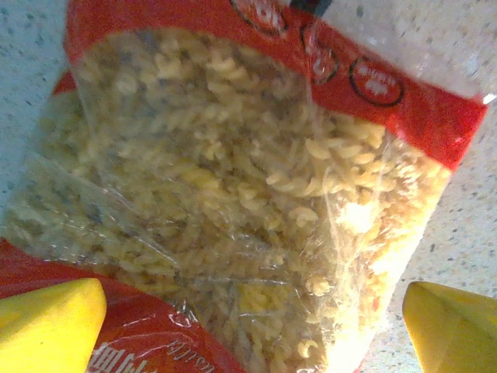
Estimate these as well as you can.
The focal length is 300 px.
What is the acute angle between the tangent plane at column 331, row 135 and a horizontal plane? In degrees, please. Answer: 14
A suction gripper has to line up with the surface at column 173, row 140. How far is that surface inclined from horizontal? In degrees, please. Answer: 11
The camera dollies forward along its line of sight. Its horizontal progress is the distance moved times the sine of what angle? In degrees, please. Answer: 8
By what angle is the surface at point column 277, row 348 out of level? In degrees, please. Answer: 20
